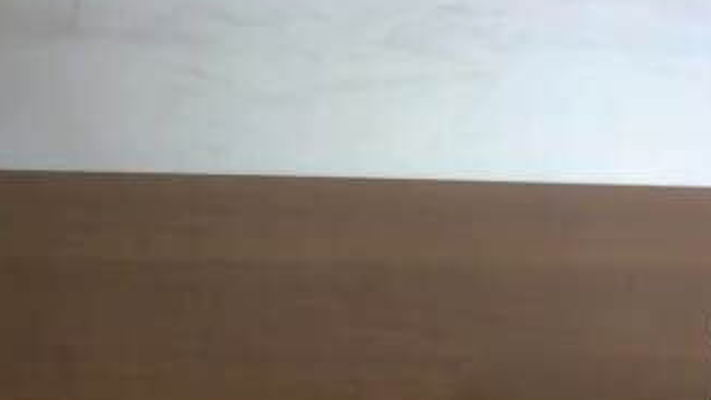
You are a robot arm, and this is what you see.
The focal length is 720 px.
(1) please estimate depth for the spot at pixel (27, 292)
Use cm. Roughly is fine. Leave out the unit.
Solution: 44
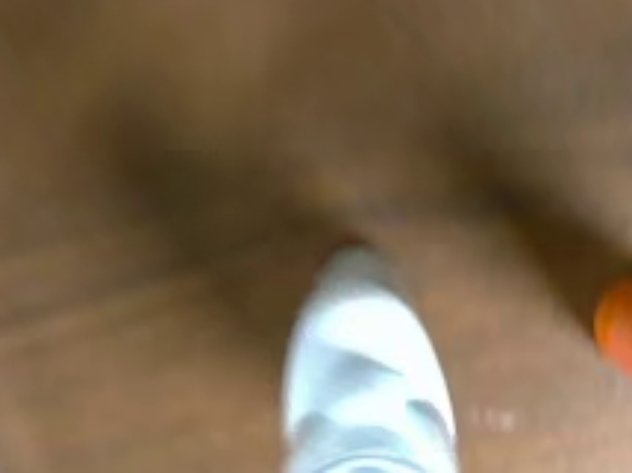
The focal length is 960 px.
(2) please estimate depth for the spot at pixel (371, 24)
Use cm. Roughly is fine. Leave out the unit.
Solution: 27
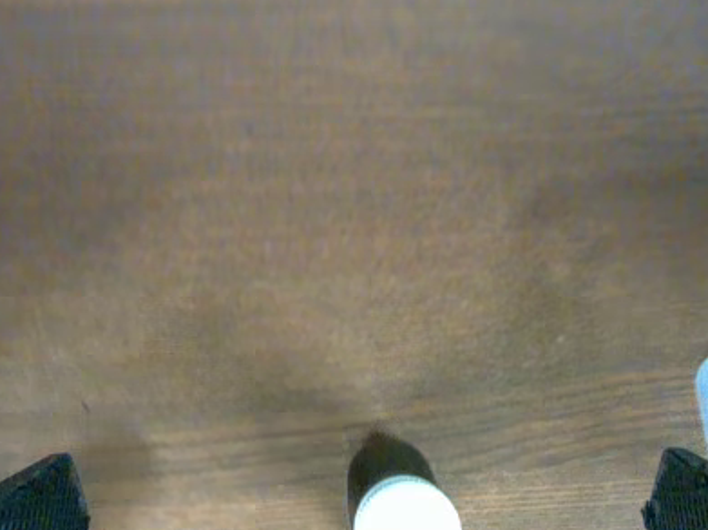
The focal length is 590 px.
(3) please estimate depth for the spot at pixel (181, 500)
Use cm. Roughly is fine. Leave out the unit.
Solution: 27
